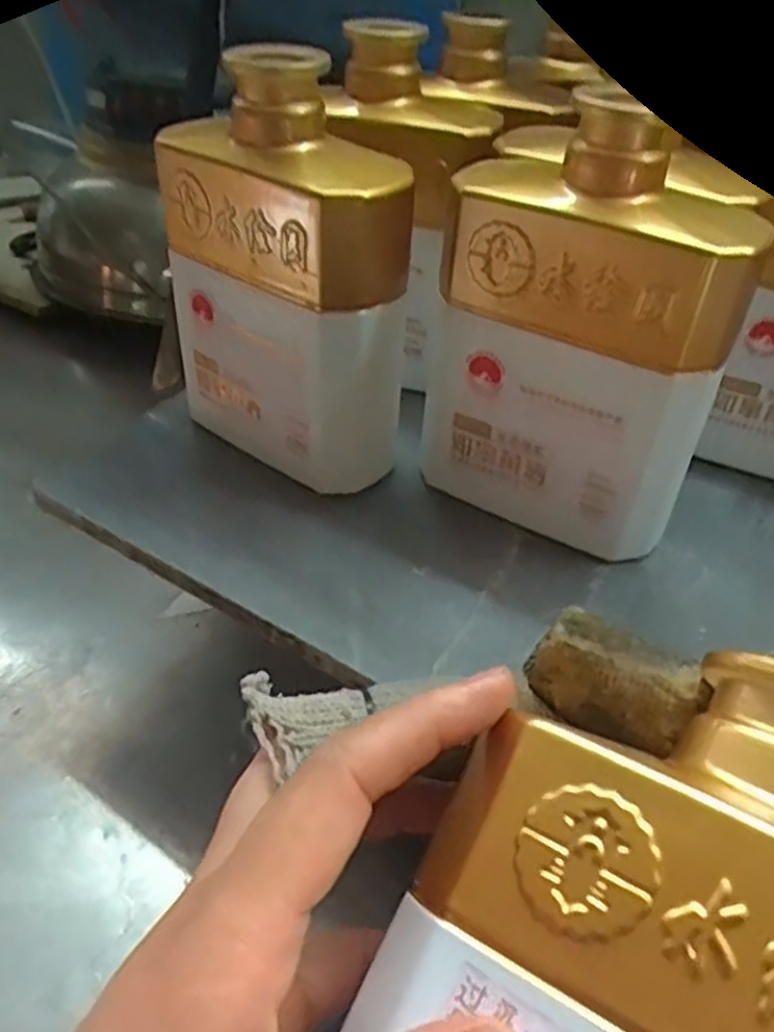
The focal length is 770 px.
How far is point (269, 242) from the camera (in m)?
0.295
